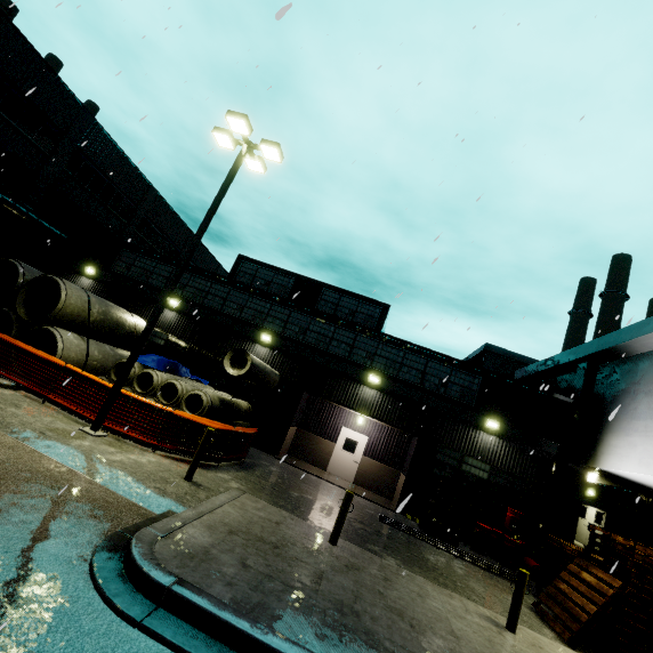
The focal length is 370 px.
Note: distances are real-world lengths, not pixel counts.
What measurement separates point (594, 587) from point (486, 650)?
583 cm

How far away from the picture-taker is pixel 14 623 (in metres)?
3.56

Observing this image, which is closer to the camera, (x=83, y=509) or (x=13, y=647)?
(x=13, y=647)

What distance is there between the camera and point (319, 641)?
4.80 metres

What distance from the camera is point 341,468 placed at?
19664mm

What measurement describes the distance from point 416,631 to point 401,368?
43.7ft

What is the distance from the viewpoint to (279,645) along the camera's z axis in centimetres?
435

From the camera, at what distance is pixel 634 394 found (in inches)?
595

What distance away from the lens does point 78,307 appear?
14197 millimetres

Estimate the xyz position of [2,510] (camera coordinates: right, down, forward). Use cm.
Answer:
(-457, 259, 519)

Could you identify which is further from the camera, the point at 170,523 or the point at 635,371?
the point at 635,371

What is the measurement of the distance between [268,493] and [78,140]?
2635 cm

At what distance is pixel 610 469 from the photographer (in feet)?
49.5

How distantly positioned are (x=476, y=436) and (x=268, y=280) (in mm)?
15370

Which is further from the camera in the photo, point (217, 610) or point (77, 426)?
point (77, 426)

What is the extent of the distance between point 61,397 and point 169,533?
7191mm

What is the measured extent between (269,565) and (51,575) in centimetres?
317

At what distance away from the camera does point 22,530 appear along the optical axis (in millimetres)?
4957

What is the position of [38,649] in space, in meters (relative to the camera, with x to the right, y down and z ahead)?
(-2.65, 2.95, 3.41)

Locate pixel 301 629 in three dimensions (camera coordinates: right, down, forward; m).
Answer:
(-0.33, 3.96, 4.89)

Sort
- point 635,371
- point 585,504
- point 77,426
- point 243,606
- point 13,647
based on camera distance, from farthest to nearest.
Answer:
point 585,504, point 635,371, point 77,426, point 243,606, point 13,647

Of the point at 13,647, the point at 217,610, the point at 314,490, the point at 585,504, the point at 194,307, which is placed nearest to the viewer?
the point at 13,647

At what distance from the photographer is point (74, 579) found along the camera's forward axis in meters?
4.47
